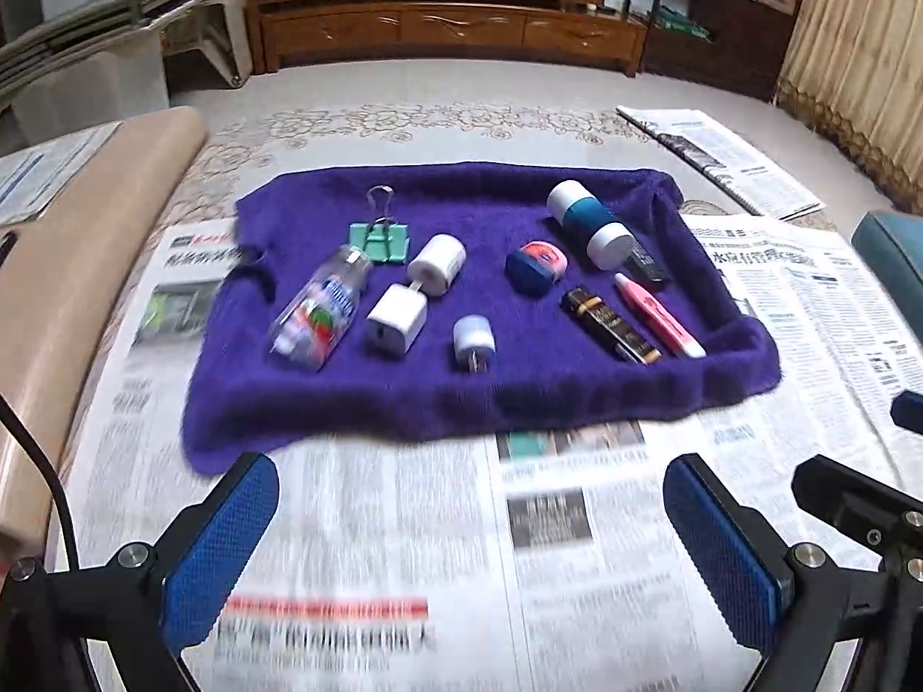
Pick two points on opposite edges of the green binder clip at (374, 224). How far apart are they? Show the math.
Real size ≈ 4.1 cm
Opposite edges: (350, 224), (405, 224)
Apparent size = 405 − 350 = 55 px
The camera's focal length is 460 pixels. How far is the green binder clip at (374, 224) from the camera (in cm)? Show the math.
Depth = focal length × real size / apparent size = 460 × 4.1 / 55 = 34.3 cm
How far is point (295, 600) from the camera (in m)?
0.182
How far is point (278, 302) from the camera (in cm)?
29.9
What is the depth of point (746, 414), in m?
0.271
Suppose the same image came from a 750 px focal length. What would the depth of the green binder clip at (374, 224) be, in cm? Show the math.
Depth = focal length × real size / apparent size = 750 × 4.1 / 55 = 55.9 cm
